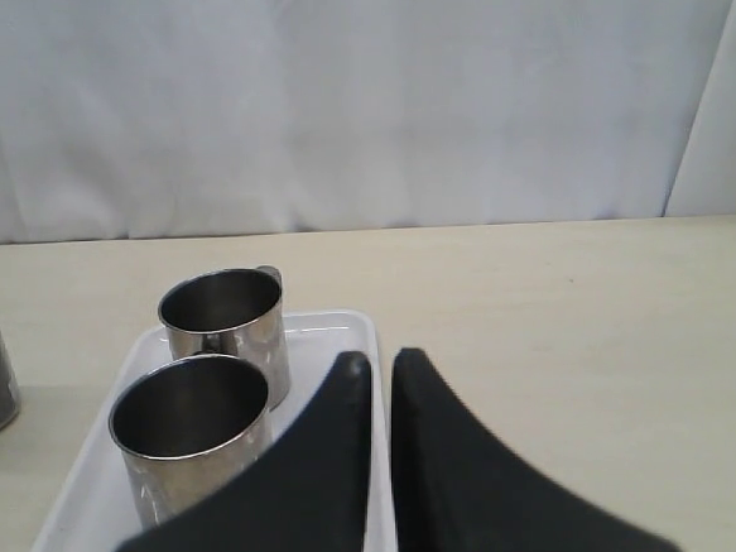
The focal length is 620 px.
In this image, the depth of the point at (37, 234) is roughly 716 millimeters.
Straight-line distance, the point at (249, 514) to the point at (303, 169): 632 millimeters.
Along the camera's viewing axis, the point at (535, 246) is 666 millimeters out.
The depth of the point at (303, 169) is 676 millimeters.
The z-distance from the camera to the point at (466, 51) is 609 millimeters.
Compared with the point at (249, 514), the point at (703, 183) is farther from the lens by 631 millimeters.
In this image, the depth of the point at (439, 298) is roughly 579 millimeters.
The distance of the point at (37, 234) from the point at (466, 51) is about 519 millimeters.
